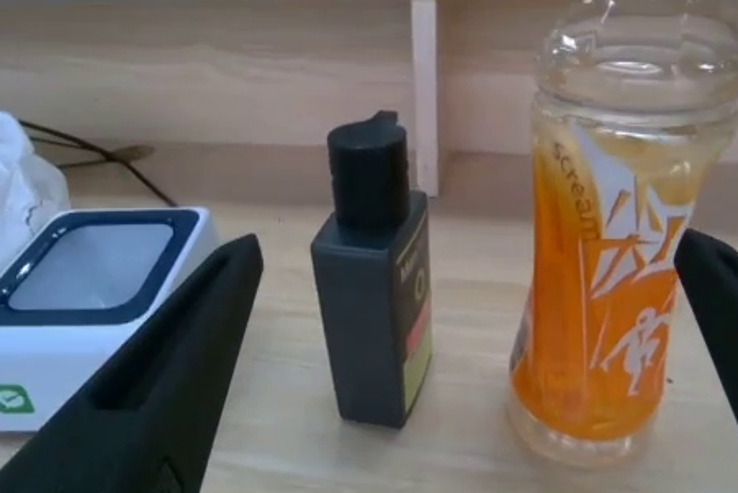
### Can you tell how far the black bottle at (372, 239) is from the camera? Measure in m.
0.217 metres

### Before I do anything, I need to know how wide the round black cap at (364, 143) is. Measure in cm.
2.9 centimetres

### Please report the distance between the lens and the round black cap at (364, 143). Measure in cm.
20.4 centimetres

